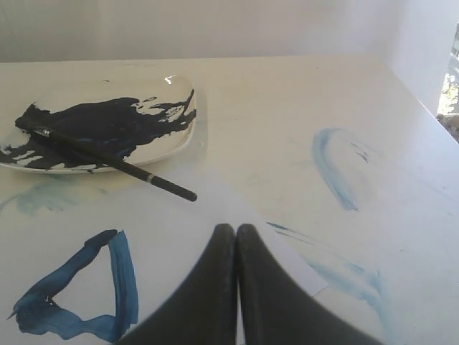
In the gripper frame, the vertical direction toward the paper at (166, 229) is down.
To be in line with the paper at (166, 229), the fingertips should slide 56 mm to the left.
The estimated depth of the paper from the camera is 325 mm.
